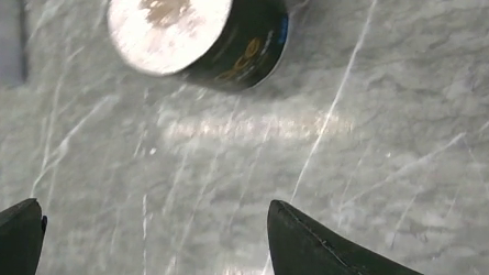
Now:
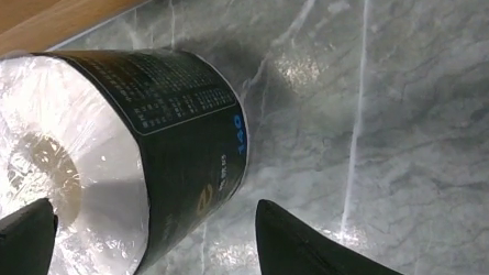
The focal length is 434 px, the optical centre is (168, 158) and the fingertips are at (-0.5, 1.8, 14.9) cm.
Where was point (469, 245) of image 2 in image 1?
[406, 130]
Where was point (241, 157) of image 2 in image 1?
[278, 48]
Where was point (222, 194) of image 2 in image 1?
[258, 71]
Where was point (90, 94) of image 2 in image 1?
out of view
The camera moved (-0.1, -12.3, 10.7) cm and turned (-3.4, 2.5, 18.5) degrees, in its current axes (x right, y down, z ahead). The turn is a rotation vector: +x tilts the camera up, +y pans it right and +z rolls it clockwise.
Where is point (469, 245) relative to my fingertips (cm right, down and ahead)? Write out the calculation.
Same point in image 1: (406, 130)
Lens distortion: small
With the camera's turn undone = (406, 130) rotated by (3.4, -2.5, -18.5) degrees = (360, 35)
Disparity in y = 35 - 245 = -210 px
Pixels from centre = 35 - 158 = -123 px
Depth = (focal length · move down - pixels from centre · move ahead) / disparity = (434 · (-12.3) - (-123) · 10.7) / (-210) = (-5338.2 - (-1316.1)) / (-210) = -4022.1 / (-210) = 19.2 cm
Right of the camera ≈ 13.5 cm
Down from the camera ≈ 3.9 cm
From the fingertips = (right, down, depth) - fingertips = (13.5, 3.9, 19.2) - (-0.5, 1.8, 14.9) = (14.0, 2.1, 4.3) cm
Between the fingers? no
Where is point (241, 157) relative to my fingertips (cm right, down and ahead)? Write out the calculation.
Same point in image 1: (278, 48)
Lens distortion: small
With the camera's turn undone = (278, 48) rotated by (3.4, -2.5, -18.5) degrees = (215, -5)
Disparity in y = -5 - 157 = -162 px
Pixels from centre = -5 - 158 = -163 px
Depth = (focal length · move down - pixels from centre · move ahead) / disparity = (434 · (-12.3) - (-163) · 10.7) / (-162) = (-5338.2 - (-1744.1)) / (-162) = -3594.1 / (-162) = 22.2 cm
Right of the camera = (x - centre x) · depth / focal length = (241 - 168) · 22.2 / 434 = 3.7 cm
Down from the camera = (y - centre y) · depth / focal length = (157 - 158) · 22.2 / 434 = -0.1 cm
From the fingertips = (right, down, depth) - fingertips = (3.7, -0.1, 22.2) - (-0.5, 1.8, 14.9) = (4.2, -1.9, 7.3) cm
Between the fingers? no
